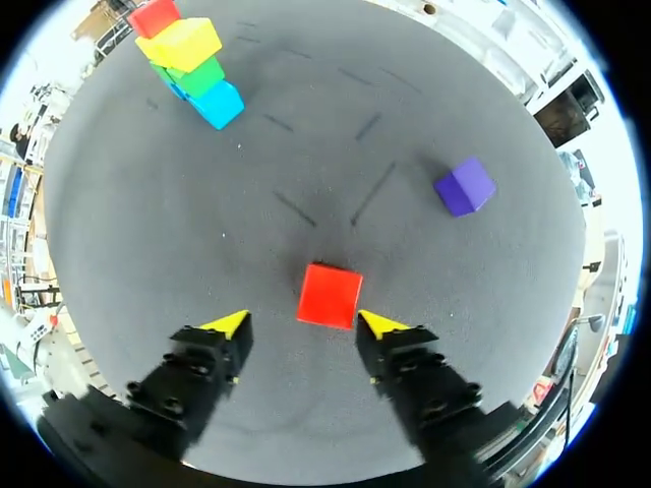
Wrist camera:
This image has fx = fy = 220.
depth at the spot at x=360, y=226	13.8 centimeters
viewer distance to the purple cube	10.7 centimeters
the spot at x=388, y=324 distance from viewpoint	8.8 centimeters
